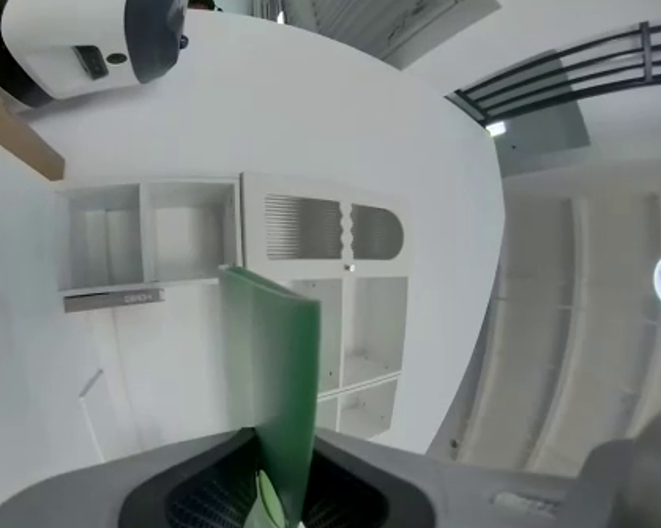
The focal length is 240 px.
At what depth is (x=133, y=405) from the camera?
57.1cm

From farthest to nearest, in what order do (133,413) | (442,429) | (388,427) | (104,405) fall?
(442,429), (388,427), (133,413), (104,405)

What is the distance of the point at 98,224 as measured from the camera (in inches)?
22.34

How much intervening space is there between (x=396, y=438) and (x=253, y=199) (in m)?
1.666

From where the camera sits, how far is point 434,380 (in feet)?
5.032

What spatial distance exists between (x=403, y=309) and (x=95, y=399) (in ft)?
3.813

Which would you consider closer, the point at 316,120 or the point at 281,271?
the point at 281,271

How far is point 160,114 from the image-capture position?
69.5 cm

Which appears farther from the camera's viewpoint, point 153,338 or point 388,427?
point 388,427

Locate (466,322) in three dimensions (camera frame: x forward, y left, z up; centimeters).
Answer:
(175.6, -106.4, -40.9)

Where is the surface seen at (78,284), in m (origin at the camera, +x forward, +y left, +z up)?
(0.465, 0.735, -0.022)

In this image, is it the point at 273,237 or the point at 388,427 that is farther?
the point at 388,427

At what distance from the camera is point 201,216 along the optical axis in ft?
2.557

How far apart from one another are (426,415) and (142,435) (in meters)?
1.803

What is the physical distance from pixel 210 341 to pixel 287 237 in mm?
480

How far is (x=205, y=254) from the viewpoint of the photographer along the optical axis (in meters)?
0.784

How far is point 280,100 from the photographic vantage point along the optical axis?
96.2 centimetres

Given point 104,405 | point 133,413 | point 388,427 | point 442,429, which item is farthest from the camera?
point 442,429

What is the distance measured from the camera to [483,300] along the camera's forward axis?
194.8cm

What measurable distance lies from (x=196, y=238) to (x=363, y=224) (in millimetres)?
588

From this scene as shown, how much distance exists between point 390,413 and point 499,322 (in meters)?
4.971

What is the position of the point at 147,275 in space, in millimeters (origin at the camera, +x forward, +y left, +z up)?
(509, 472, -11)

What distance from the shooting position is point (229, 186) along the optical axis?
2.070ft
